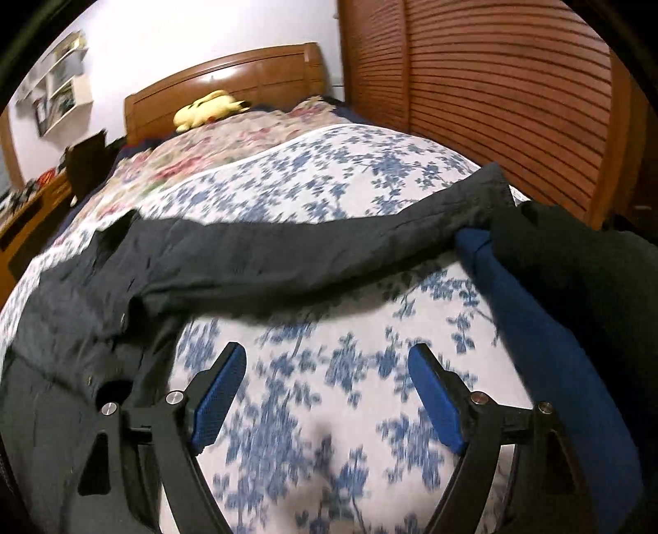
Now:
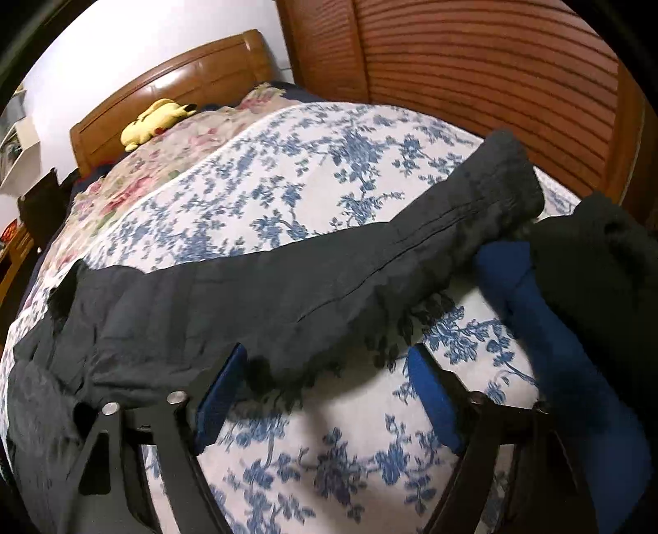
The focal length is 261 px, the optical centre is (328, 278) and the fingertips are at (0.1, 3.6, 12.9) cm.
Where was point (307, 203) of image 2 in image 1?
[349, 197]
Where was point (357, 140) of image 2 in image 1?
[392, 160]
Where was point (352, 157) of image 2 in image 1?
[387, 171]
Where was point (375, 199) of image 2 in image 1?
[399, 201]
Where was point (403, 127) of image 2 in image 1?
[429, 156]
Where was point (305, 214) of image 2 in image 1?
[347, 204]
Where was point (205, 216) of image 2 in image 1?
[263, 195]
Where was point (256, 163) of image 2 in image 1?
[310, 163]
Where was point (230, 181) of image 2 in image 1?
[285, 173]
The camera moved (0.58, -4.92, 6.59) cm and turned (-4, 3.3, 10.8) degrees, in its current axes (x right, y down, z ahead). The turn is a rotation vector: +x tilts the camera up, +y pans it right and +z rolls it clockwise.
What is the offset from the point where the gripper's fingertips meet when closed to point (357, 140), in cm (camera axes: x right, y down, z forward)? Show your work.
Same point in image 1: (392, 160)
Lens distortion: too large to triangulate
Depth ≈ 25.0 cm
Right of the camera ≈ 3.1 cm
Down from the camera ≈ -14.8 cm
Offset = (right, down, depth) - fingertips = (3.1, -14.8, 25.0) - (0.1, 3.6, 12.9) = (3.0, -18.4, 12.1) cm
Is that point where the fingertips would close? no
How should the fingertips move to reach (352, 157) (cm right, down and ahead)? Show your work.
Same point in image 1: (387, 171)
Lens distortion: too large to triangulate
Depth ≈ 23.3 cm
Right of the camera ≈ 2.4 cm
Down from the camera ≈ -11.8 cm
Offset = (right, down, depth) - fingertips = (2.4, -11.8, 23.3) - (0.1, 3.6, 12.9) = (2.3, -15.4, 10.4) cm
Is that point where the fingertips would close? no
